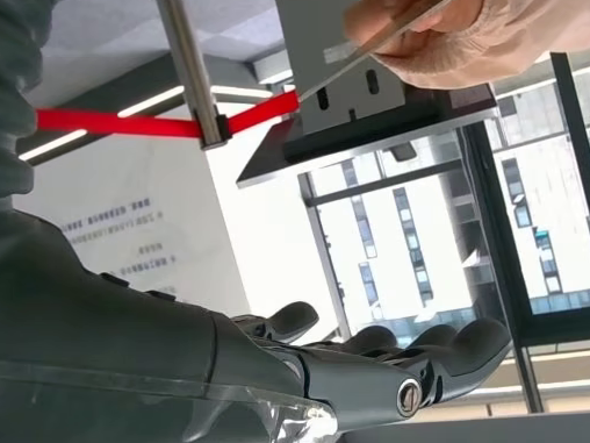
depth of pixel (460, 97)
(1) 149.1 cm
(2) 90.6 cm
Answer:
2
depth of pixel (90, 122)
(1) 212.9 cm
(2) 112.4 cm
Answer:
2
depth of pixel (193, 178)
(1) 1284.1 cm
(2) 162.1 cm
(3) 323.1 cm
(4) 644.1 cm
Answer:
3
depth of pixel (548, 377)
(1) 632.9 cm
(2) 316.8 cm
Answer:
2
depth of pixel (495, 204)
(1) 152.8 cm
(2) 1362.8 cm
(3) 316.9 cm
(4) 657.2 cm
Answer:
3
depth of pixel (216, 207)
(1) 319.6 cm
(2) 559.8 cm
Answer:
1
